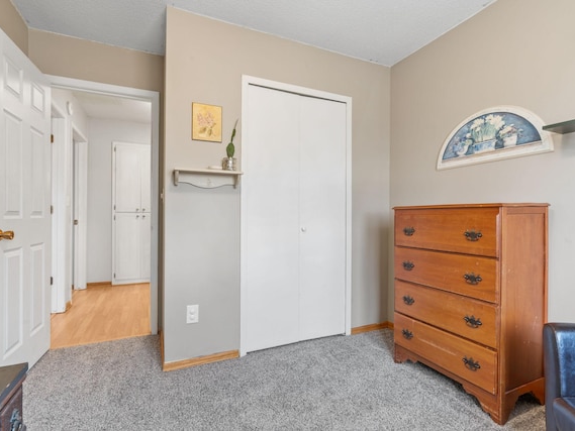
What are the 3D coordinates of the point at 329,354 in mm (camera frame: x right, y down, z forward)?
(314, 1043, 2236)

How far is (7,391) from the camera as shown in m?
0.62

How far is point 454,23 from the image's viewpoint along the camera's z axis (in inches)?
85.9

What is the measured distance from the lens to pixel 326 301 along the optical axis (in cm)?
255

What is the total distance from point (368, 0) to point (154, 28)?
1544mm

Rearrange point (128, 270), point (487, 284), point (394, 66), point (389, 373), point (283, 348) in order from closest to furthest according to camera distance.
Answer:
point (487, 284)
point (389, 373)
point (283, 348)
point (394, 66)
point (128, 270)

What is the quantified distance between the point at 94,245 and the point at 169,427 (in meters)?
3.63

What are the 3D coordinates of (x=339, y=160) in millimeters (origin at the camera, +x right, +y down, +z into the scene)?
(441, -470, 2581)

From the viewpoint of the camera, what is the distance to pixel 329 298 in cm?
256

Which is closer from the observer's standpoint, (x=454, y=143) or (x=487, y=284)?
(x=487, y=284)

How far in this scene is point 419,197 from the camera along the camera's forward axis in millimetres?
2501

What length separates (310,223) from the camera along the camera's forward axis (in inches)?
97.4

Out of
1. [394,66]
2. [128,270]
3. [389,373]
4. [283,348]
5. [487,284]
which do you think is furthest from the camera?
[128,270]

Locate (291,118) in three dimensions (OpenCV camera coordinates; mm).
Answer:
(29, -776, 2388)

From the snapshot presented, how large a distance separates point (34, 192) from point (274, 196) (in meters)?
1.64

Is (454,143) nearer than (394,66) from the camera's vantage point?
Yes

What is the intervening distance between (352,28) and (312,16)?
34 centimetres

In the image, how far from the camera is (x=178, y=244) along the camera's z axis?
2.02 meters

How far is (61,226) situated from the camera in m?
3.02

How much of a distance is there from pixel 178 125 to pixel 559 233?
2359mm

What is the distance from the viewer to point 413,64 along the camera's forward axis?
8.42ft

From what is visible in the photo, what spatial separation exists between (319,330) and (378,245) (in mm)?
928
